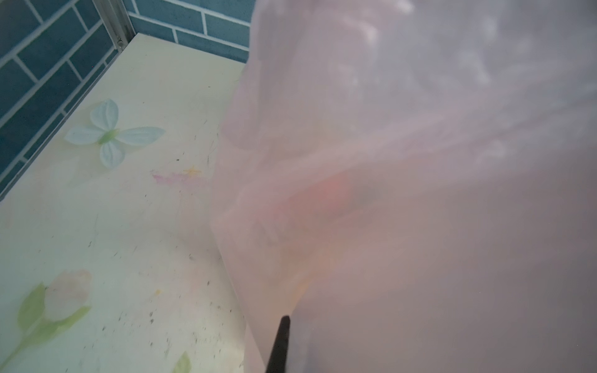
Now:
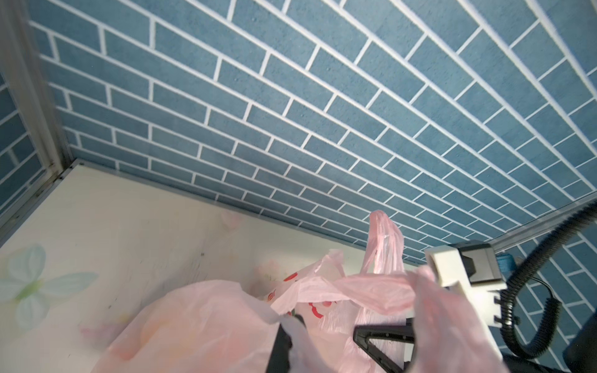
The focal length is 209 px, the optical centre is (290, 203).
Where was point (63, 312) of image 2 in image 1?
[137, 159]
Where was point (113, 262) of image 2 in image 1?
[179, 121]
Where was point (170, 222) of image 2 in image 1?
[232, 88]
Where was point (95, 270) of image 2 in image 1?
[162, 126]
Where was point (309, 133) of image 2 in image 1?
out of view
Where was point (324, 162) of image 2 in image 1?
out of view
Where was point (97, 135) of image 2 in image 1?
out of view
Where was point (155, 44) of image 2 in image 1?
out of view
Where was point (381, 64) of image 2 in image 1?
out of view
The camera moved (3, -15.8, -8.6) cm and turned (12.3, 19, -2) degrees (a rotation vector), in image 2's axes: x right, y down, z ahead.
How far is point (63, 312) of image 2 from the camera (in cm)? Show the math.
Same point in image 1: (137, 159)
Lens distortion: small, but non-square pixels can throw off triangulation
Depth by eye ≈ 30.0 cm
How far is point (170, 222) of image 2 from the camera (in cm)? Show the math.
Same point in image 1: (232, 88)
Lens distortion: small, but non-square pixels can throw off triangulation
Depth by eye ≈ 44.5 cm
